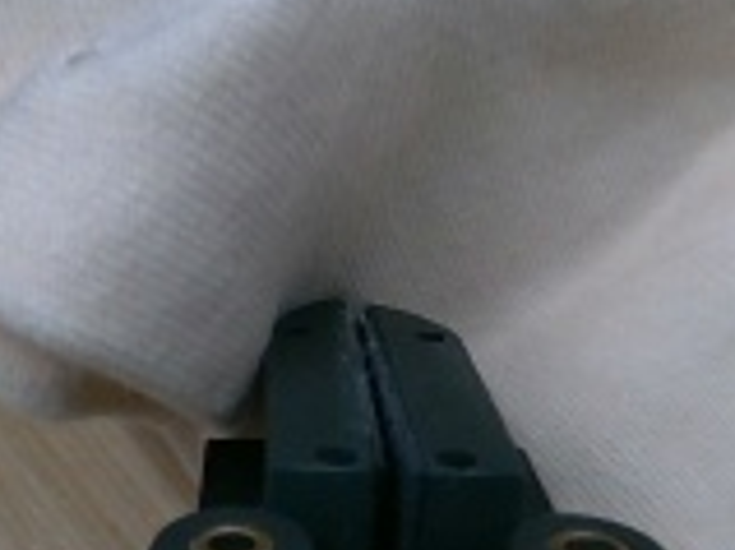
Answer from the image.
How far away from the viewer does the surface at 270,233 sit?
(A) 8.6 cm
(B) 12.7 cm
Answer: A
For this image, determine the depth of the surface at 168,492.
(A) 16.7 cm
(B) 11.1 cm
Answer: B
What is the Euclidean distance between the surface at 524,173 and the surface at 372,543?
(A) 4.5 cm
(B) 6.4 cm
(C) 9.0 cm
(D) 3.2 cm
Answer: A
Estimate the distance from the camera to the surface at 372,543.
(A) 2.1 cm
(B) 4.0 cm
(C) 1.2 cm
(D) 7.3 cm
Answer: D
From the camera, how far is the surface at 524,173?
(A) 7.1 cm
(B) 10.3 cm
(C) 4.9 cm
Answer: B
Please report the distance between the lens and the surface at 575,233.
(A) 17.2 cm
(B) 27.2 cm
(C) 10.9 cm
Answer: C
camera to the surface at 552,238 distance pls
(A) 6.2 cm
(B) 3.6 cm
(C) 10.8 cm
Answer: C
